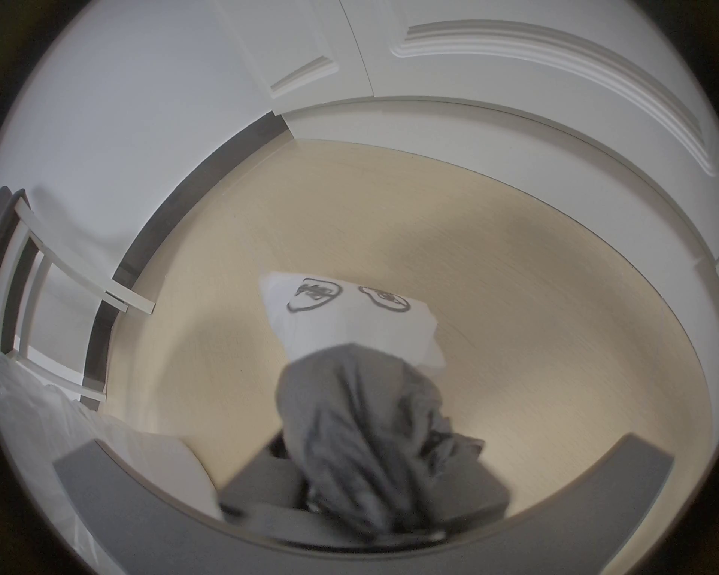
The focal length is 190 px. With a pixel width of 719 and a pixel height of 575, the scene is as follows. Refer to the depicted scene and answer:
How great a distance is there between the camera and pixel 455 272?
145 millimetres

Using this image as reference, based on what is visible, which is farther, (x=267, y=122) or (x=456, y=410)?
(x=267, y=122)

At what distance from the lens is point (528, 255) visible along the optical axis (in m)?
0.13

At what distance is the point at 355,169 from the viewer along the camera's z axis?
262mm

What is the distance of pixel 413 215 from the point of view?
186 mm

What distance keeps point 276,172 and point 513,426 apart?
51.6cm

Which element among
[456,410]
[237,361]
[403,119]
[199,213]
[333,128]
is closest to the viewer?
[456,410]

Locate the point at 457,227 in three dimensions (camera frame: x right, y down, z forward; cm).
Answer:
(9.1, -5.7, 16.4)

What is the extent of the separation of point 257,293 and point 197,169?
661 mm

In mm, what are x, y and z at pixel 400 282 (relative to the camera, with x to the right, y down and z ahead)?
(33, -5, 156)

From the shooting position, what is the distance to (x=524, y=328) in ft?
0.36

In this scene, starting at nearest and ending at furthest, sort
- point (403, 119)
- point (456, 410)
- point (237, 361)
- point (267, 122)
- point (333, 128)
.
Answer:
1. point (456, 410)
2. point (237, 361)
3. point (403, 119)
4. point (333, 128)
5. point (267, 122)

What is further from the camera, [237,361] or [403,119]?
[403,119]

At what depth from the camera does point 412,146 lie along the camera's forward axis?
0.23 meters

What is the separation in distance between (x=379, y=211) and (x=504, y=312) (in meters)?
0.15

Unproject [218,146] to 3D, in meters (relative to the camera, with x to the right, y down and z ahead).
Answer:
(-0.482, -0.486, 0.474)

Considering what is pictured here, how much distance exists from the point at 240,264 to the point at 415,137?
29.3cm

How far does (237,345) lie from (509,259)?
268mm

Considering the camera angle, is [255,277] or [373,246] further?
[255,277]

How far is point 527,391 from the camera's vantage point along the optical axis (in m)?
0.09

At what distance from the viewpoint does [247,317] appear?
0.622 ft

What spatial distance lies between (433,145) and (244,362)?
33.2 cm

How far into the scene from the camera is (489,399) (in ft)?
0.32
